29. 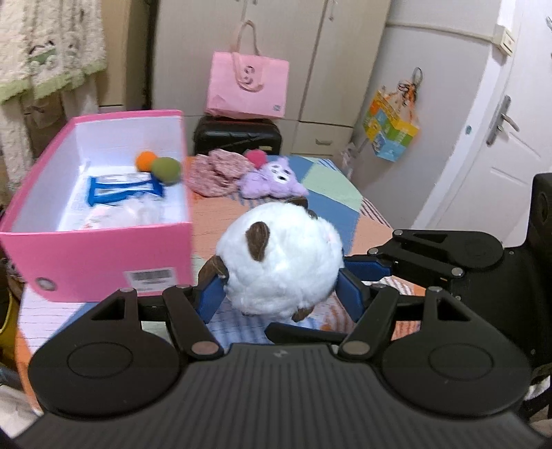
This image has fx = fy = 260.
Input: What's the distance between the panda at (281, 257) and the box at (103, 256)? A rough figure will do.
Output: ~163 mm
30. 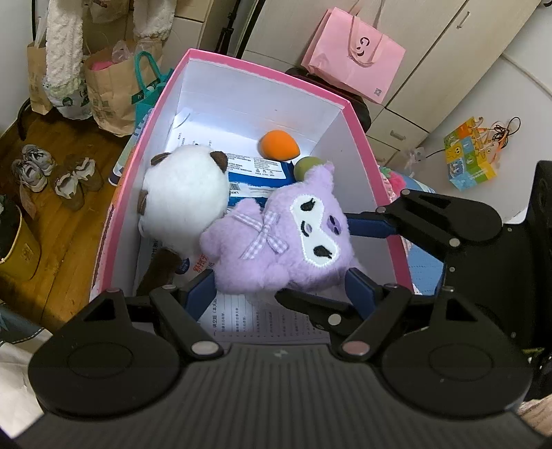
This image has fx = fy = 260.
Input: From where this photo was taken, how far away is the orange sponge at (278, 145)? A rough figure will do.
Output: Maybe 313 mm.
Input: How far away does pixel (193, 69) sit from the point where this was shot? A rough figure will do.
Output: About 246 mm from the camera.
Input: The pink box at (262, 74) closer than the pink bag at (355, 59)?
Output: Yes.
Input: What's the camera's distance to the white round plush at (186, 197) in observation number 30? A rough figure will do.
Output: Approximately 172 mm.
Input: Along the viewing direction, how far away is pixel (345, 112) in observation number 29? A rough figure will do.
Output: 1275 mm from the camera.
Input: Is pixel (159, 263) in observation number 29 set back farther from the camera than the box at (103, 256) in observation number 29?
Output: Yes.
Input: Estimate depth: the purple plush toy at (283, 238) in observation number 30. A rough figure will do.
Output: The purple plush toy at (283, 238) in observation number 30 sits about 154 mm away.
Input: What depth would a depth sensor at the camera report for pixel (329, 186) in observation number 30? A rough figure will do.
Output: Around 197 mm.
